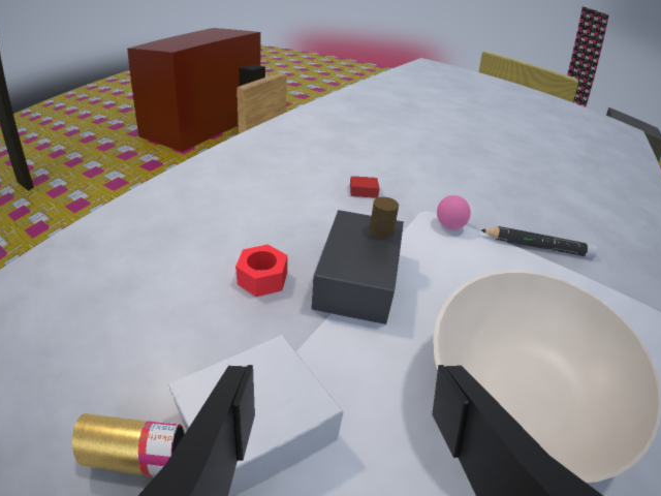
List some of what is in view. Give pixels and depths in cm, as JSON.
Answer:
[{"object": "ball", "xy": [453, 212], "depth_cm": 40.5}, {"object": "nut", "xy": [261, 261], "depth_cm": 35.5}, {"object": "block", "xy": [364, 187], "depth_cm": 45.8}, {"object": "battery", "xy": [124, 443], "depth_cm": 19.1}, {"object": "cap", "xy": [383, 217], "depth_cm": 33.2}, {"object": "bowl", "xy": [556, 367], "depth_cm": 28.6}]

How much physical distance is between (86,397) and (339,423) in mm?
173

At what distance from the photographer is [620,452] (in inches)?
7.84

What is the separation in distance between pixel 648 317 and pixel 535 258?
14.0cm

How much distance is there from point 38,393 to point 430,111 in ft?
2.373

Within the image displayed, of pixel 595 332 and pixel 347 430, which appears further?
pixel 595 332

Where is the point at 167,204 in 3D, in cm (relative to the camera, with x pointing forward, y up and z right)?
(43.2, 4.8, -17.7)

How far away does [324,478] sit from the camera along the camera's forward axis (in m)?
0.219

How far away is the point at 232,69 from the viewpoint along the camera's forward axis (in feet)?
8.644

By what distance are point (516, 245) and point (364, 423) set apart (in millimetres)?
267

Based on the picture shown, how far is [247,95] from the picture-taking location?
137.0cm

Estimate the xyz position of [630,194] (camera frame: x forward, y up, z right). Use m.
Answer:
(0.553, 0.084, 0.482)

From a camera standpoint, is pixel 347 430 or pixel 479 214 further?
pixel 479 214

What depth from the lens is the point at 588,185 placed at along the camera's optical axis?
556mm

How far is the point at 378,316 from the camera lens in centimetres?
31.6

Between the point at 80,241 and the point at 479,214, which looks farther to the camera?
the point at 479,214

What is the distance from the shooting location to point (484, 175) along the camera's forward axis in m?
0.540

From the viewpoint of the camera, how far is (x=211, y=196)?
0.448m
